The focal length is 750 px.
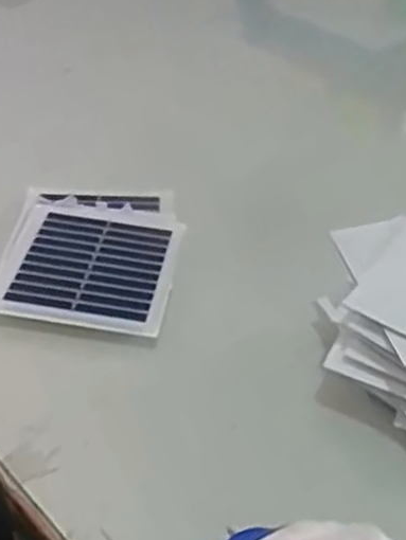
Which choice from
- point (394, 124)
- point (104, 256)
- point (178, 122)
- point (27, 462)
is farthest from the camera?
point (178, 122)

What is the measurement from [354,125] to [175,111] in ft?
0.993

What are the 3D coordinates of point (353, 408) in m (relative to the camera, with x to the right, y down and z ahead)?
(0.072, 0.065, 0.370)

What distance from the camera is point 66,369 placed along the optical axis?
37.7 cm

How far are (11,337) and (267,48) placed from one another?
33.11 inches

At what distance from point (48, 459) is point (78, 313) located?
0.084 m

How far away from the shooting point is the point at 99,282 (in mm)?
416

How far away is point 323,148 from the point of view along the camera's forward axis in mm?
1179

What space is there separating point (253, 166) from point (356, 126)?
0.605 feet

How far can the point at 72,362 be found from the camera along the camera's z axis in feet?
1.246

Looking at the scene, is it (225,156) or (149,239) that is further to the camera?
(225,156)

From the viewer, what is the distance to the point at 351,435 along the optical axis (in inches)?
14.14

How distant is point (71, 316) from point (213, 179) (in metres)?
0.893

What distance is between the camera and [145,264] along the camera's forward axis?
42.6 cm

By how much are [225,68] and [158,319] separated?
856 mm

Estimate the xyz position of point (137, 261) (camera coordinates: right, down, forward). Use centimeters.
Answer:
(-3.8, -0.5, 42.8)

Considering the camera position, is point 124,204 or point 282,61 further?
point 282,61

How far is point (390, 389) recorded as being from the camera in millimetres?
346

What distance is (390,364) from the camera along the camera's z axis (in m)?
0.342

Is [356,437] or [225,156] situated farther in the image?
[225,156]

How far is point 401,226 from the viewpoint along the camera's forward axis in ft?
1.275

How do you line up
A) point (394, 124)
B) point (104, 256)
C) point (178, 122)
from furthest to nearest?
1. point (178, 122)
2. point (394, 124)
3. point (104, 256)

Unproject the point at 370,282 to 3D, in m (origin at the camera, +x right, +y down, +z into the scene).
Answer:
(0.079, 0.005, 0.358)
